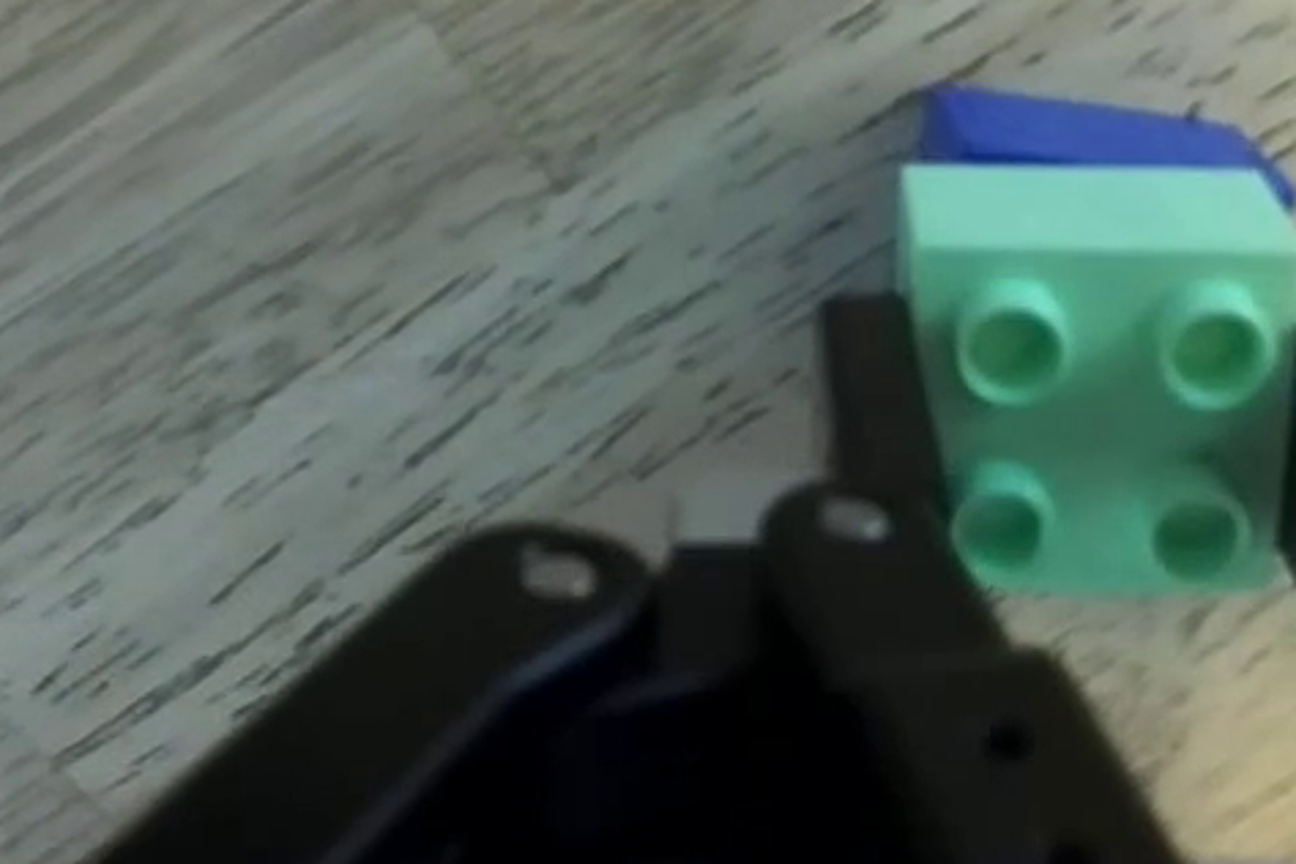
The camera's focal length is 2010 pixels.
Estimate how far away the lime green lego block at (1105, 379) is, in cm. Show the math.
Actual size ≈ 3.5 cm
Opposite edges: (1105, 170), (1105, 591)
Apparent size = 591 - 170 = 421 px
Depth = focal length · actual size / apparent size = 2010 · 3.5 / 421 = 16.7 cm
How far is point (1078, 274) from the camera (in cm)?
16.0
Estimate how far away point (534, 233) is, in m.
0.194
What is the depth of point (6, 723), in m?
0.208
